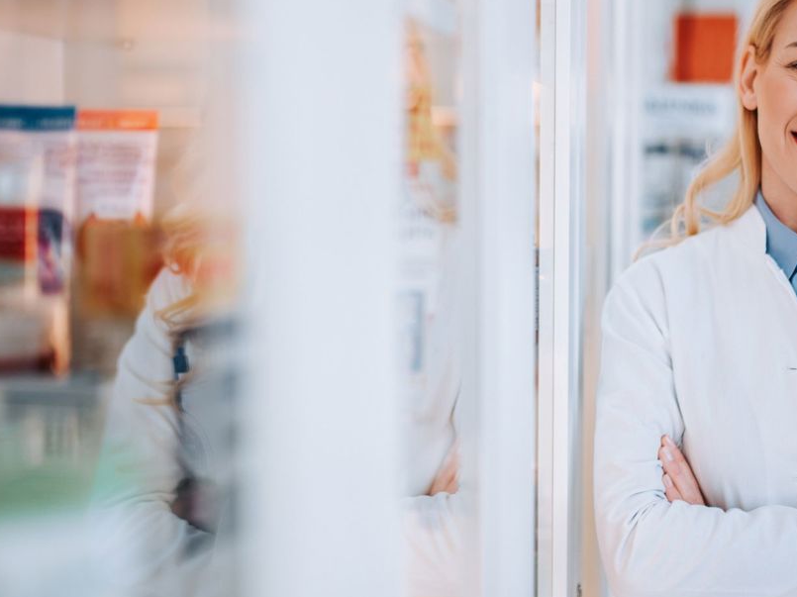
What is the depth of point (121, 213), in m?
0.326
